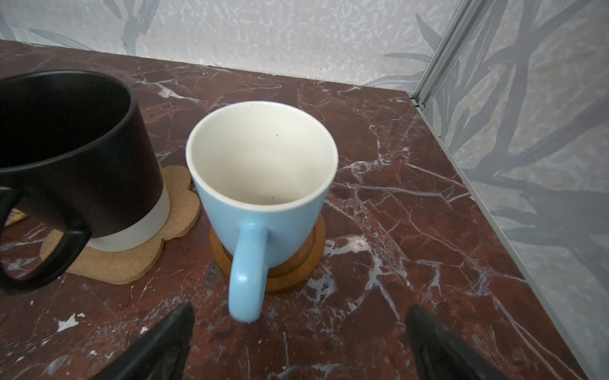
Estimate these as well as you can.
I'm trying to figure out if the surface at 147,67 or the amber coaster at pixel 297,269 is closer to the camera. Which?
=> The amber coaster at pixel 297,269.
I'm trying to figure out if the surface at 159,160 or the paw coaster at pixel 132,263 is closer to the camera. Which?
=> The paw coaster at pixel 132,263.
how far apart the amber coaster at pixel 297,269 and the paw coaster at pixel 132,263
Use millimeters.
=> About 135 millimeters.
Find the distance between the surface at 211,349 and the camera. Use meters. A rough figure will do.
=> About 0.15 meters.
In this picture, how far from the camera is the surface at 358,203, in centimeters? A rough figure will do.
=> About 25 centimeters.
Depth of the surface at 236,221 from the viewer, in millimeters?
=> About 104 millimeters.
